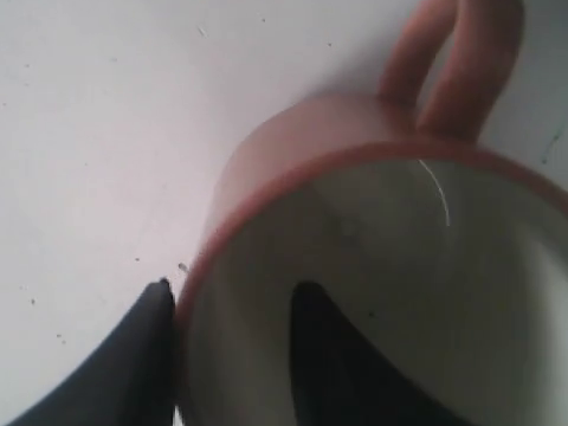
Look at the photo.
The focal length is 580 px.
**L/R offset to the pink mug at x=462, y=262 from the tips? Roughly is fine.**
Right: 7 cm

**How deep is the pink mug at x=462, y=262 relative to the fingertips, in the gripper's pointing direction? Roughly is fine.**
5 cm

